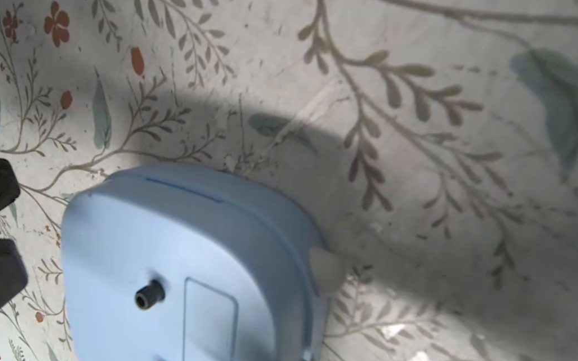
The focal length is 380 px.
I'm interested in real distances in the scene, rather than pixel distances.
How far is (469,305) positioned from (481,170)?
0.114ft

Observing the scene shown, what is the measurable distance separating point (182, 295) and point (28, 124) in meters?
0.138

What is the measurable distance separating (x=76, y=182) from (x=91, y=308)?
0.235ft

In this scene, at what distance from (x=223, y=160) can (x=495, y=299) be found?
0.088 m

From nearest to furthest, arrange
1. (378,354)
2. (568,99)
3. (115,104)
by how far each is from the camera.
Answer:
(568,99), (378,354), (115,104)

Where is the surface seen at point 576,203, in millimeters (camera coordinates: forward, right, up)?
(99, 62, -6)

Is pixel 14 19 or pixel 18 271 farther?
pixel 14 19

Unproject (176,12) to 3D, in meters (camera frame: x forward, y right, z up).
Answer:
(0.127, -0.039, 0.053)

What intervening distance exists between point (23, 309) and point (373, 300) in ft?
0.776

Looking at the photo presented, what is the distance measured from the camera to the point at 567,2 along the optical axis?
92 millimetres

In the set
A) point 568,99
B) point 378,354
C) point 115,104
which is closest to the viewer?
point 568,99

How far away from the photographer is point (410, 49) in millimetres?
104

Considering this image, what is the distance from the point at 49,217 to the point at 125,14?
11.6cm

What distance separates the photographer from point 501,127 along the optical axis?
10.1 centimetres

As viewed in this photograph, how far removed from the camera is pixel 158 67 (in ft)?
0.442

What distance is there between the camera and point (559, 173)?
0.099 meters

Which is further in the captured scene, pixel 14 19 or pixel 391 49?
pixel 14 19

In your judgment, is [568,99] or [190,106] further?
[190,106]

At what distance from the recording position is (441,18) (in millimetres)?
100

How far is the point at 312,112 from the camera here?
0.384 feet

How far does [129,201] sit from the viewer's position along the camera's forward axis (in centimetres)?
10.4

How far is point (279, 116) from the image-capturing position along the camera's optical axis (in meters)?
0.121

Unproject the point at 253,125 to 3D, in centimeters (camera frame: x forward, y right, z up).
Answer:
(12.5, -1.3, 1.6)
